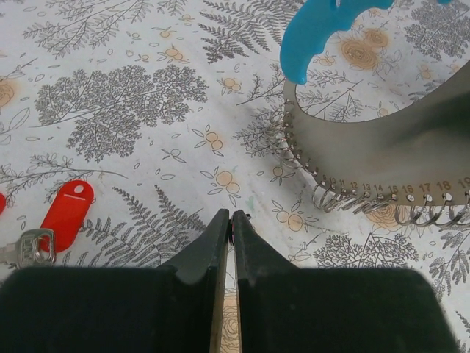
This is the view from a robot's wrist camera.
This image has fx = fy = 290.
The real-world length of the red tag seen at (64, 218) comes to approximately 3.9 centimetres.
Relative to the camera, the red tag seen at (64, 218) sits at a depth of 17.8 centimetres.
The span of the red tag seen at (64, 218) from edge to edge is 2.2 centimetres.
